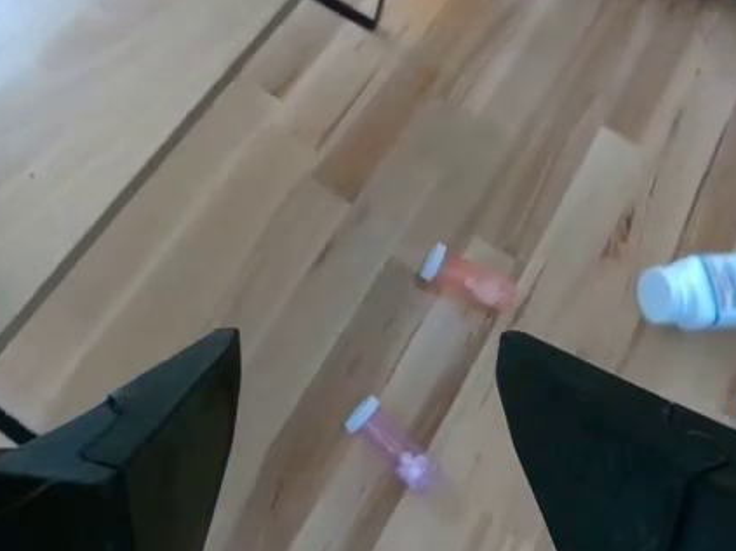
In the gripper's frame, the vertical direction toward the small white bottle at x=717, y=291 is down.
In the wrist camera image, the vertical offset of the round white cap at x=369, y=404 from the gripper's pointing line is 164 mm down.
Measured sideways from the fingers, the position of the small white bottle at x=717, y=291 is 252 mm to the right.
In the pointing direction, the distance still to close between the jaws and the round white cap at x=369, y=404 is 225 mm.
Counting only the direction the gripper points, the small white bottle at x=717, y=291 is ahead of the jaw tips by 252 mm.
